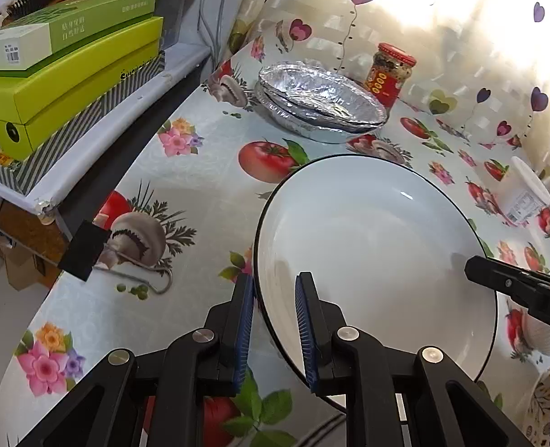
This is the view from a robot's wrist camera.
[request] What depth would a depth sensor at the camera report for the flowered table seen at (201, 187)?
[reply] 25.8 cm
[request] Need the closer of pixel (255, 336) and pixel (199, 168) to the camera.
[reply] pixel (255, 336)
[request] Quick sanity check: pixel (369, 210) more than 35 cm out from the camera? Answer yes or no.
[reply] no
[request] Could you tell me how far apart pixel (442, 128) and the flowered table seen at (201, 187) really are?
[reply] 56.6 cm
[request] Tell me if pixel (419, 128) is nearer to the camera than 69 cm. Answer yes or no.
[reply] yes
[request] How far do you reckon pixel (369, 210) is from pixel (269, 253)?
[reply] 8.7 cm
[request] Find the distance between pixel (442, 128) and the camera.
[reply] 53.4 cm
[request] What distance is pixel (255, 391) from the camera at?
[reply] 16.5 cm
